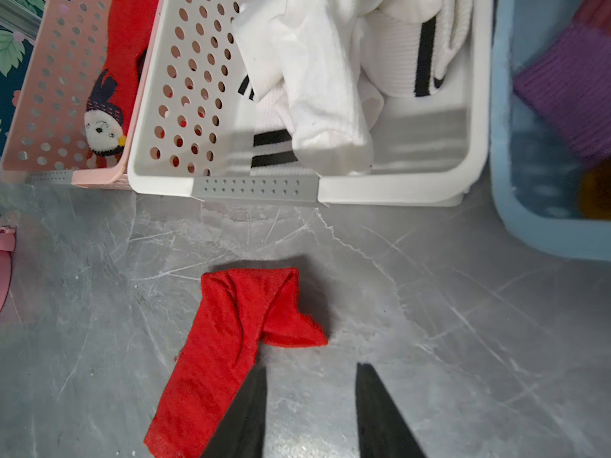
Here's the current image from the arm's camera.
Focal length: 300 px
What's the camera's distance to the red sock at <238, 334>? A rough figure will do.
22cm

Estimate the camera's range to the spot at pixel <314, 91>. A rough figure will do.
17cm

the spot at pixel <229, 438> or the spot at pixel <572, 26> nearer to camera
The spot at pixel <229, 438>

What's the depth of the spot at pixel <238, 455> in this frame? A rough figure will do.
7cm

